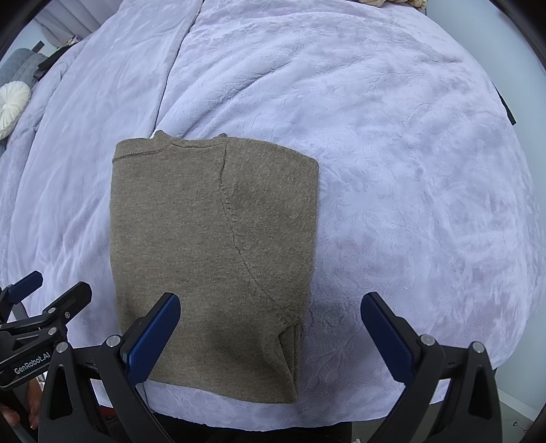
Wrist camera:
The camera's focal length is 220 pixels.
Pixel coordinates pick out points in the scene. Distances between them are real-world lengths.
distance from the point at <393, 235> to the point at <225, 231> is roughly 173 mm
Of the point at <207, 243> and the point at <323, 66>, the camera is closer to the point at <207, 243>.
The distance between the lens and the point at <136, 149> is 218 mm.
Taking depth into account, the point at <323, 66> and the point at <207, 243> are 283 mm apart.
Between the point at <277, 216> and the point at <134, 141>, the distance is 206 mm.
